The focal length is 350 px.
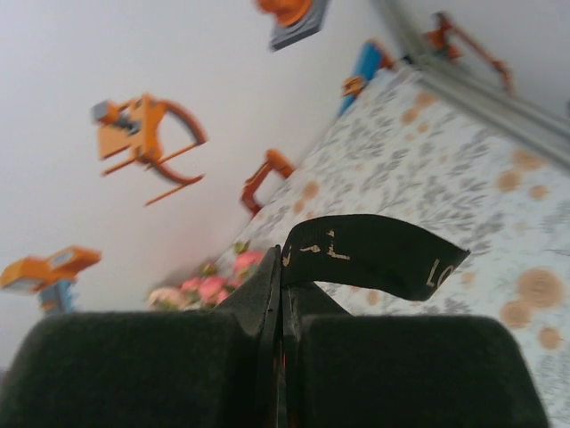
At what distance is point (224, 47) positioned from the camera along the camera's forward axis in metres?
0.535

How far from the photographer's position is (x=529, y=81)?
0.472 metres

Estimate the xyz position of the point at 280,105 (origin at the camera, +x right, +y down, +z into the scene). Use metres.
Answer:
(-0.012, -0.196, 0.641)

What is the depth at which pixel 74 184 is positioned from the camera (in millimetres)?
575

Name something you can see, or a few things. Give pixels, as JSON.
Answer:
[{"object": "ribbon", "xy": [374, 252]}]

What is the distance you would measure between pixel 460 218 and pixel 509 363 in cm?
51.2

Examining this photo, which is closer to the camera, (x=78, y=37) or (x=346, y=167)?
(x=78, y=37)

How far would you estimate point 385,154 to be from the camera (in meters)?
0.607

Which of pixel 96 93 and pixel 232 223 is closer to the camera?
pixel 96 93

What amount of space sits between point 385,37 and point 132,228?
59.7cm

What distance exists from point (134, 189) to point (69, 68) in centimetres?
22.2

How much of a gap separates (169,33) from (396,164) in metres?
0.402

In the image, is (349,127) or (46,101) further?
(349,127)

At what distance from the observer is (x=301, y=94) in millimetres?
645

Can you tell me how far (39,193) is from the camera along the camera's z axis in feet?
1.836

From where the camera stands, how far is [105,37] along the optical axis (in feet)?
1.520

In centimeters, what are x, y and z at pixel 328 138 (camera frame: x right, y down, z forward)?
(8.3, -14.9, 70.6)

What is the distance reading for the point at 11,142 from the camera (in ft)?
1.631
